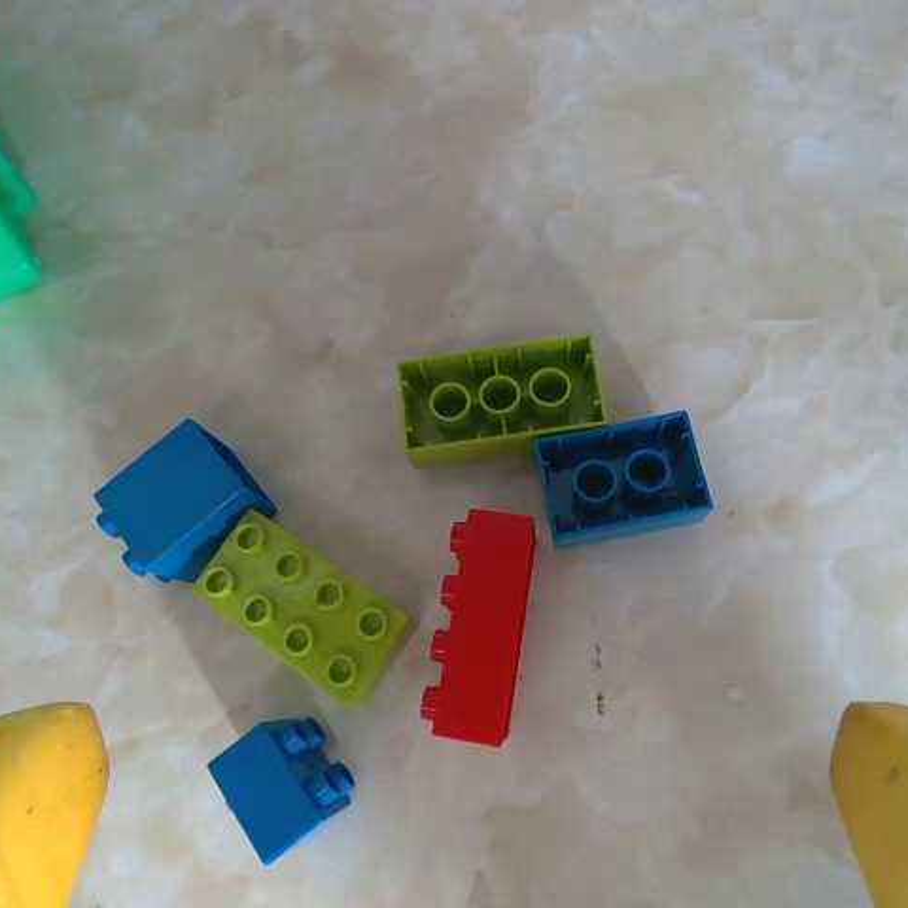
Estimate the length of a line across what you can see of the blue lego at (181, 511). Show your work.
Actual size ≈ 3.8 cm
Opposite edges: (137, 458), (214, 551)
Apparent size = √((214 - 137)² + (551 - 458)²) = 121 px
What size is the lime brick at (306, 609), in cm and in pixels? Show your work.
Actual size ≈ 6.5 cm
Opposite edges: (220, 547), (385, 667)
Apparent size = √((385 - 220)² + (667 - 547)²) = 204 px
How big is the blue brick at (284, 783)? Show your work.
Actual size ≈ 3.0 cm
Opposite edges: (251, 732), (313, 827)
Apparent size = √((313 - 251)² + (827 - 732)²) = 113 px
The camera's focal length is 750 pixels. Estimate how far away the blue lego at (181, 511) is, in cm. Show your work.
Depth = focal length · actual size / apparent size = 750 · 3.8 / 121 = 23.6 cm
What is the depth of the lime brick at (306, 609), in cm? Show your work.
Depth = focal length · actual size / apparent size = 750 · 6.5 / 204 = 23.9 cm
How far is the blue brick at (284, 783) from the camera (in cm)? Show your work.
Depth = focal length · actual size / apparent size = 750 · 3.0 / 113 = 19.9 cm
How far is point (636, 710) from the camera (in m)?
0.226
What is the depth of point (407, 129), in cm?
29.7
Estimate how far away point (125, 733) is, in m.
0.240
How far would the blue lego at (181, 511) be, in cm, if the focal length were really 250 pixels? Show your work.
Depth = focal length · actual size / apparent size = 250 · 3.8 / 121 = 7.9 cm
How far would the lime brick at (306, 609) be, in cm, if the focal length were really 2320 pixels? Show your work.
Depth = focal length · actual size / apparent size = 2320 · 6.5 / 204 = 73.9 cm
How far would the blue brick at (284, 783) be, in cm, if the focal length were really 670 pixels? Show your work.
Depth = focal length · actual size / apparent size = 670 · 3.0 / 113 = 17.8 cm
